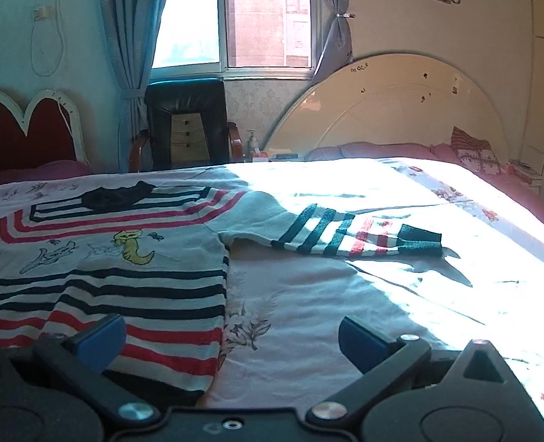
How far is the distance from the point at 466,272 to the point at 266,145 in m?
1.686

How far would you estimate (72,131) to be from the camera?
5.427 ft

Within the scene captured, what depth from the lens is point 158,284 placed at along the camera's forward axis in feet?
1.292

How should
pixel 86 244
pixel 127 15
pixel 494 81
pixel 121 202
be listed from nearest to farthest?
pixel 86 244 → pixel 121 202 → pixel 127 15 → pixel 494 81

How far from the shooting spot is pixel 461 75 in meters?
1.845

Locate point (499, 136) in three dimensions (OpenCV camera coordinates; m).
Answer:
(1.813, -0.686, 2.086)

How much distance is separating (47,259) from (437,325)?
0.564 metres

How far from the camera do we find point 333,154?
6.394 ft

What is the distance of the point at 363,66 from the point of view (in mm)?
1784

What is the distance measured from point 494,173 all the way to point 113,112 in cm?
255.2

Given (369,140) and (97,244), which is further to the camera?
(369,140)

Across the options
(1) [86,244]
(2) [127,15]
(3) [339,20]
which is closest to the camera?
(1) [86,244]

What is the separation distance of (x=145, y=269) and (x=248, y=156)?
1.572 m

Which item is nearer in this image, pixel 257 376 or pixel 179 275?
pixel 257 376

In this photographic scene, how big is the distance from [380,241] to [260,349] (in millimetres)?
274

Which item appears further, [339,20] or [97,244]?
[339,20]

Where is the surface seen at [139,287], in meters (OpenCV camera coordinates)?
(-0.167, 0.084, 0.385)

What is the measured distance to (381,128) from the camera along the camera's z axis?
1990 mm

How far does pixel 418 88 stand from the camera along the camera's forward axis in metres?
1.876

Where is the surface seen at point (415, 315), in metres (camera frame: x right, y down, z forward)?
(0.180, 0.113, 0.368)

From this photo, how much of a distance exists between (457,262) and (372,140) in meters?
1.709

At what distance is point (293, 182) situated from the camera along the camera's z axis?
0.716 metres

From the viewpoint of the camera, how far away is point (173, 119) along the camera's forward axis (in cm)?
171.1
